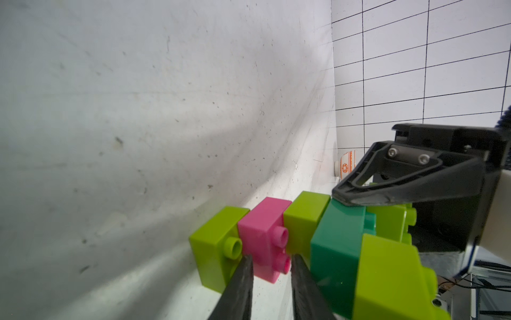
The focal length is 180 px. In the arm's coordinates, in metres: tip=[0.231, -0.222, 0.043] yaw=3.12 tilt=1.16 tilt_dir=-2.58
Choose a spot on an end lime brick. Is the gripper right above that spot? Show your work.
End lime brick: at (216, 250)
Going straight down, the gripper lands at: (261, 261)
Offset right in the picture ≈ -0.021 m
Offset up in the picture ≈ 0.011 m
Picture right, in the arm's axes = (cos(yaw), sin(yaw)) = (cos(3.12), sin(3.12)) = (-1.000, 0.022)
Picture up, in the arm's axes = (-sin(yaw), cos(yaw)) = (-0.022, -1.000)
Move = offset right · picture right + offset up · picture up = -0.021 · (-1.000, 0.022) + 0.011 · (-0.022, -1.000) = (0.021, -0.011) m
Goal = tip + move = (0.231, -0.222) + (0.021, -0.011) = (0.252, -0.233) m
Distance to move = √(0.021² + (-0.011)²) = 0.024 m
Lined up (within 0.02 m)? 0.024 ≥ 0.02, so no
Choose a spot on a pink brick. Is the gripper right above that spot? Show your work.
Pink brick: at (262, 230)
Going straight down, the gripper lands at: (261, 261)
Offset right in the picture ≈ -0.006 m
Offset up in the picture ≈ 0.018 m
Picture right, in the arm's axes = (cos(yaw), sin(yaw)) = (cos(3.12), sin(3.12)) = (-1.000, 0.022)
Picture up, in the arm's axes = (-sin(yaw), cos(yaw)) = (-0.022, -1.000)
Move = offset right · picture right + offset up · picture up = -0.006 · (-1.000, 0.022) + 0.018 · (-0.022, -1.000) = (0.006, -0.018) m
Goal = tip + move = (0.231, -0.222) + (0.006, -0.018) = (0.237, -0.240) m
Distance to move = √(0.006² + (-0.018)²) = 0.019 m
Lined up (within 0.02 m)? 0.019 < 0.02, so yes
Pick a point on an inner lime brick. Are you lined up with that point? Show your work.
Inner lime brick: at (303, 215)
Going straight down, the gripper lands at: (261, 261)
Offset right in the picture ≈ 0.012 m
Offset up in the picture ≈ 0.022 m
Picture right, in the arm's axes = (cos(yaw), sin(yaw)) = (cos(3.12), sin(3.12)) = (-1.000, 0.022)
Picture up, in the arm's axes = (-sin(yaw), cos(yaw)) = (-0.022, -1.000)
Move = offset right · picture right + offset up · picture up = 0.012 · (-1.000, 0.022) + 0.022 · (-0.022, -1.000) = (-0.012, -0.022) m
Goal = tip + move = (0.231, -0.222) + (-0.012, -0.022) = (0.219, -0.244) m
Distance to move = √((-0.012)² + (-0.022)²) = 0.025 m
Lined up (within 0.02 m)? 0.025 ≥ 0.02, so no
